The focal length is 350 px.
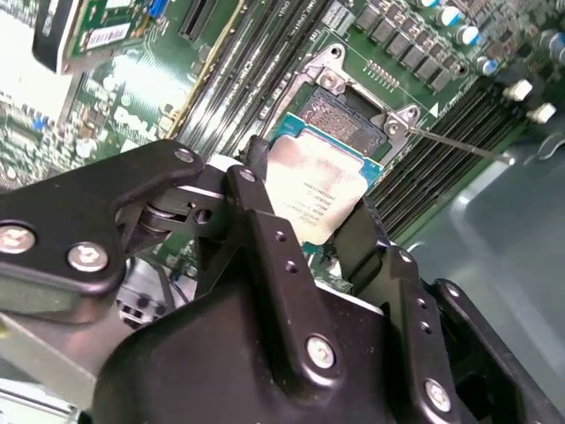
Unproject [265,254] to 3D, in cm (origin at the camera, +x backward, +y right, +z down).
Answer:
(-8.0, -0.4, 1.0)

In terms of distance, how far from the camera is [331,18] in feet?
0.574

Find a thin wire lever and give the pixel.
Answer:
[459,146]

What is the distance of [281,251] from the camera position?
8.4 cm

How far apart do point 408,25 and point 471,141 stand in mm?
78

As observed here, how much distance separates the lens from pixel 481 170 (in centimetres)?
21.7

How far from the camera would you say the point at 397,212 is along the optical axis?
9.17 inches

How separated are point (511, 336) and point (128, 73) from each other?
0.231 meters

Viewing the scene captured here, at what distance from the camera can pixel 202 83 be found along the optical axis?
0.191 meters

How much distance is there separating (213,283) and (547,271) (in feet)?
0.496

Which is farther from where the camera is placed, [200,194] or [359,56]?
[359,56]

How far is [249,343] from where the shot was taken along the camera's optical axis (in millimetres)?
67

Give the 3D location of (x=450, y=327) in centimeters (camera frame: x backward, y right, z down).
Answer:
(-10.8, 5.3, 3.7)

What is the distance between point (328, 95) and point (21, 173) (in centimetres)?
20.1

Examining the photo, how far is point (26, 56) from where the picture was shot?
0.179 m

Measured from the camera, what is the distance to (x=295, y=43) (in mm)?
180

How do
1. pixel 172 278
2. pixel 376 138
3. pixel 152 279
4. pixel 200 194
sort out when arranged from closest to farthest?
pixel 200 194 < pixel 376 138 < pixel 172 278 < pixel 152 279

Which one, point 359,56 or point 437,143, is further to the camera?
point 437,143
